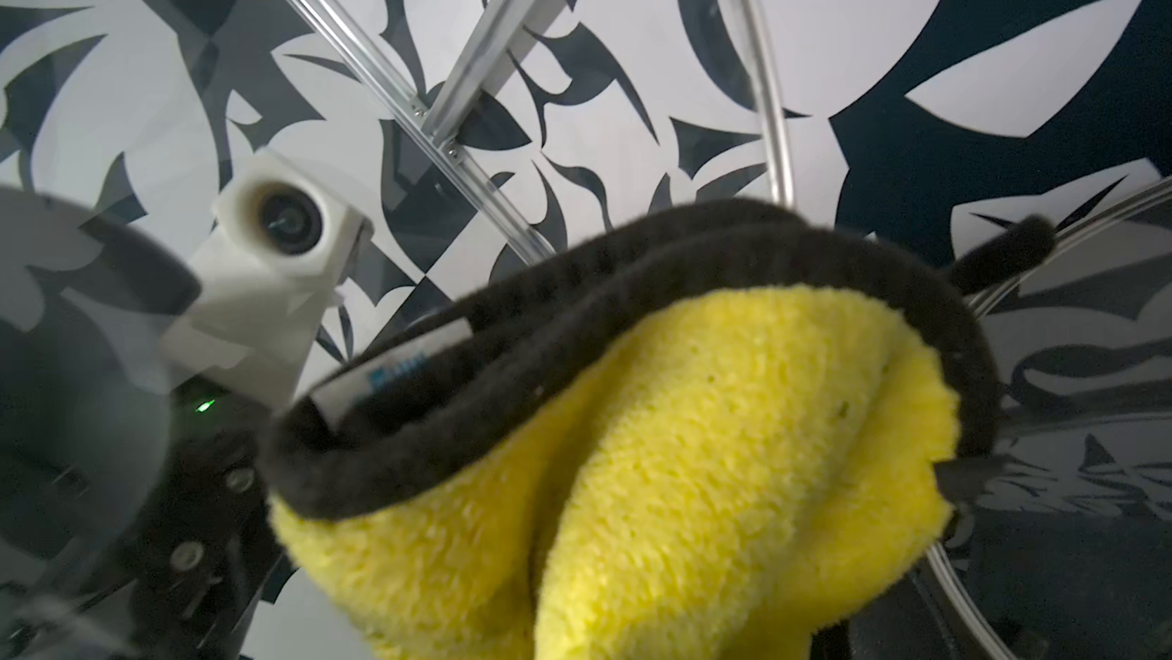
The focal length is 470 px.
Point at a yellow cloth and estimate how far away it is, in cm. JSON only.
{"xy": [621, 573], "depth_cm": 6.0}
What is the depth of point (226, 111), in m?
0.55
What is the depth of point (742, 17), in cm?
35.9
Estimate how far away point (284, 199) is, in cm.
15.1
